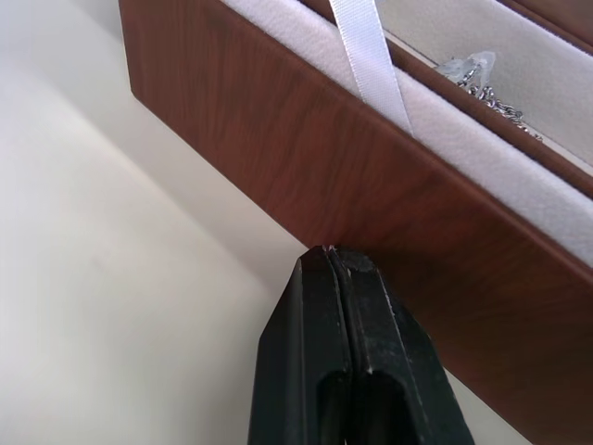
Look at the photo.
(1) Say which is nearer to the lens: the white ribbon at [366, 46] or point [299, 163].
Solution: The white ribbon at [366, 46] is in front.
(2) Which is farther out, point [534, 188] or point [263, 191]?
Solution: Probably point [263, 191].
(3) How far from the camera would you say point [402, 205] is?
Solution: Its depth is about 78mm.
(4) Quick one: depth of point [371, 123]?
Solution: 72mm or so.
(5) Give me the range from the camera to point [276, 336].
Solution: It's roughly 62mm from the lens.
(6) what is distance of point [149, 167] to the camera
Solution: About 111mm from the camera.
